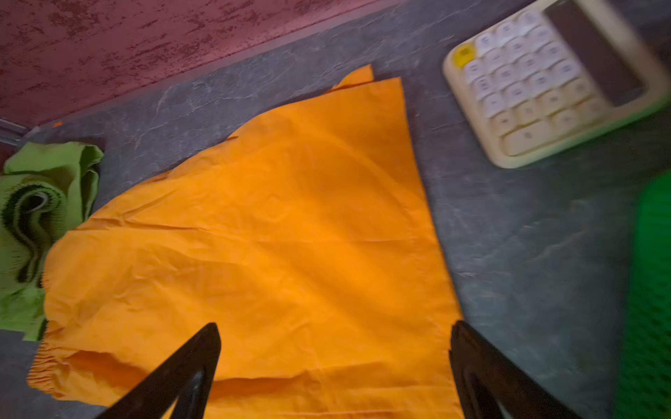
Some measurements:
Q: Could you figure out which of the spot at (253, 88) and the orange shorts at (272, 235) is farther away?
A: spot at (253, 88)
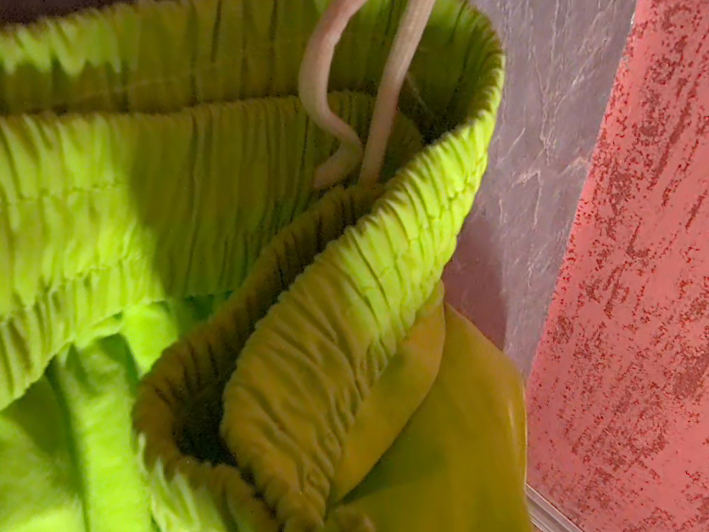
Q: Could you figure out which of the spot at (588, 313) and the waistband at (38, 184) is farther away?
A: spot at (588, 313)
